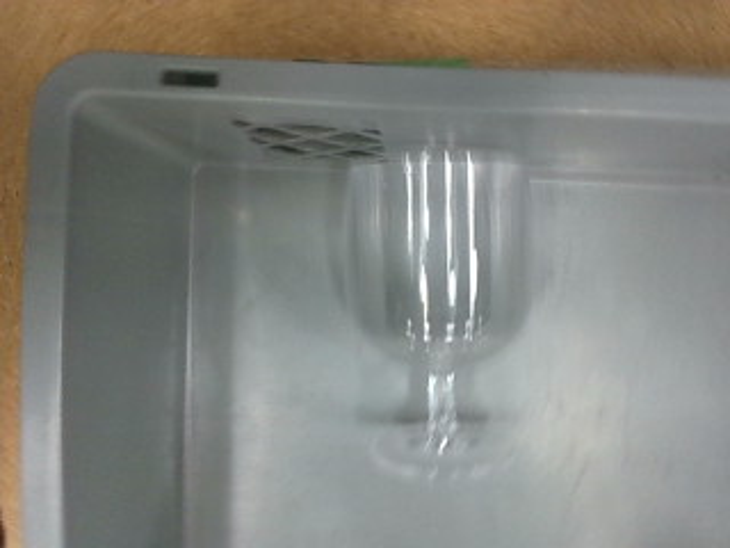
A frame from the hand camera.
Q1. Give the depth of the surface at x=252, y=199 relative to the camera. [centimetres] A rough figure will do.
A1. roughly 36 centimeters

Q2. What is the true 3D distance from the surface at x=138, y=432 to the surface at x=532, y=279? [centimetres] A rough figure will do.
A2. roughly 20 centimeters

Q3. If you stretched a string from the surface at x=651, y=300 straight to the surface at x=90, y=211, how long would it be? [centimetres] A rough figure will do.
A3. roughly 26 centimeters

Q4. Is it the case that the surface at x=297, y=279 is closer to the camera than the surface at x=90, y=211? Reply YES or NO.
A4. NO

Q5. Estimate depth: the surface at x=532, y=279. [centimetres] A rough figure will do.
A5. roughly 36 centimeters

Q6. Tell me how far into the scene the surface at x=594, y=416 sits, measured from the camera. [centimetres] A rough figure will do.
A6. roughly 35 centimeters

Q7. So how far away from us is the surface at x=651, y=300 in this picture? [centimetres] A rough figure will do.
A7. roughly 35 centimeters

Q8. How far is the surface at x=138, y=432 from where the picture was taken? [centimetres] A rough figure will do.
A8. roughly 31 centimeters

